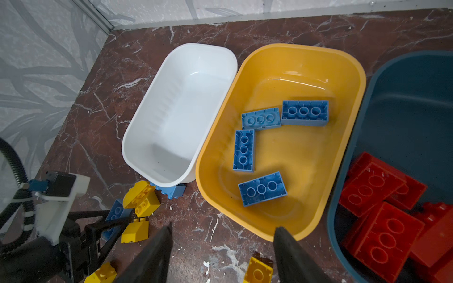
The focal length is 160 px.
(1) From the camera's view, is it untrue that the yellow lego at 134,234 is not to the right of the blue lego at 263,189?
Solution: No
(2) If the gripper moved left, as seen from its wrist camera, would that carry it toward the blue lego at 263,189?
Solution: No
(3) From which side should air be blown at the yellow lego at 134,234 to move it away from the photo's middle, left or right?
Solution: Right
